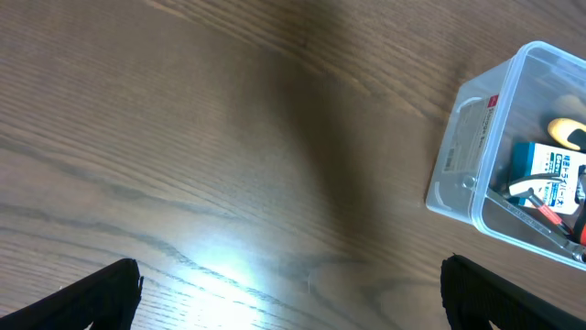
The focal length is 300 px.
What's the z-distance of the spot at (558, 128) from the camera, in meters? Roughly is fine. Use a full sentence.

Seen from the camera, the spot at (558, 128) lies at a depth of 0.36 m.

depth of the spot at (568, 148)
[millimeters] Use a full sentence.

Seen from the camera, the spot at (568, 148) lies at a depth of 375 mm.

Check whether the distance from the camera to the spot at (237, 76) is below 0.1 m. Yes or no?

No.

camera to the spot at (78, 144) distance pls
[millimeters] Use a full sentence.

The spot at (78, 144) lies at roughly 304 mm from the camera.

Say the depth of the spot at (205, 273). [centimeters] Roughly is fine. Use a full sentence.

The camera sees the spot at (205, 273) at a depth of 32 cm.

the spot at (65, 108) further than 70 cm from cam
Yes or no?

No.

